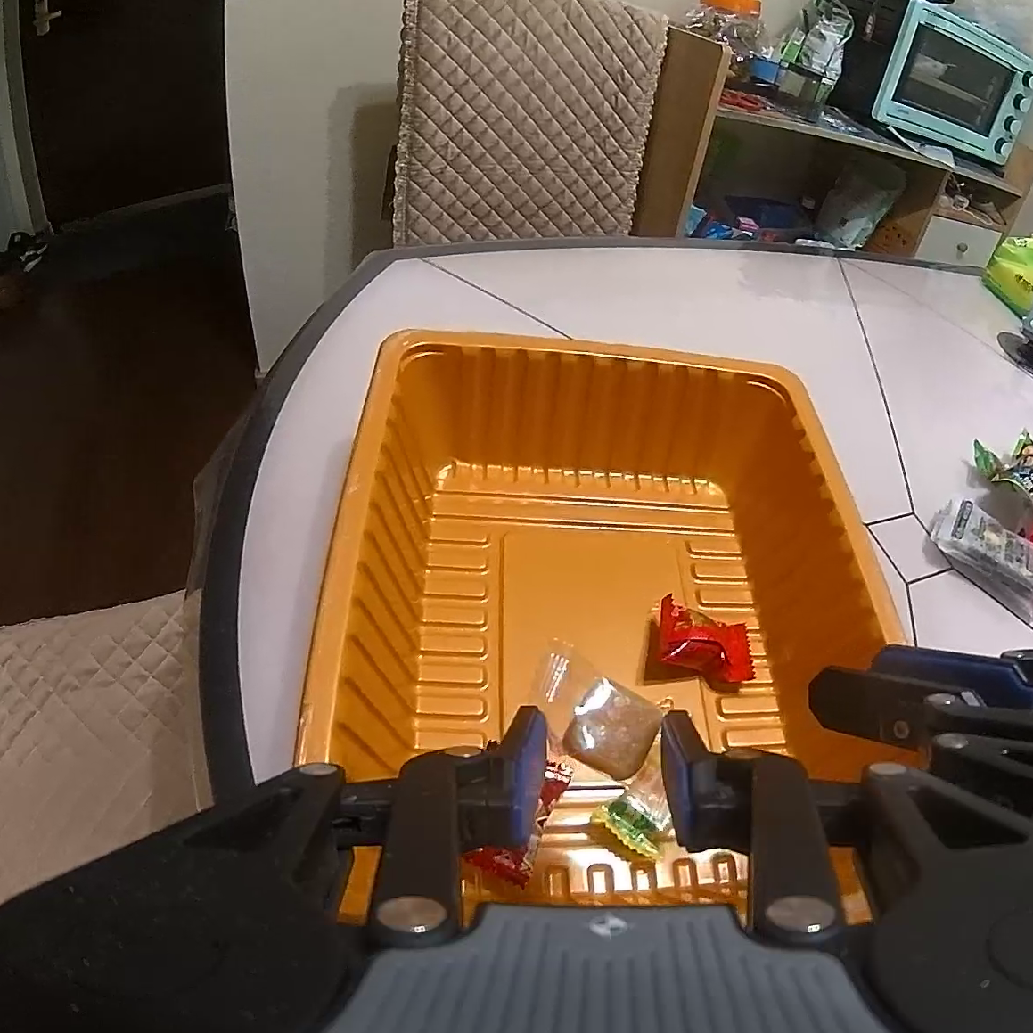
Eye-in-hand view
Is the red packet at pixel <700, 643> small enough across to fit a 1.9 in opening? yes
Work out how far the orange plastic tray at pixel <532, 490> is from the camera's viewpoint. It's 0.342 m away.
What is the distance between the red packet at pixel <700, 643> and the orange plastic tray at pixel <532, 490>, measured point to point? roughly 0.123 m
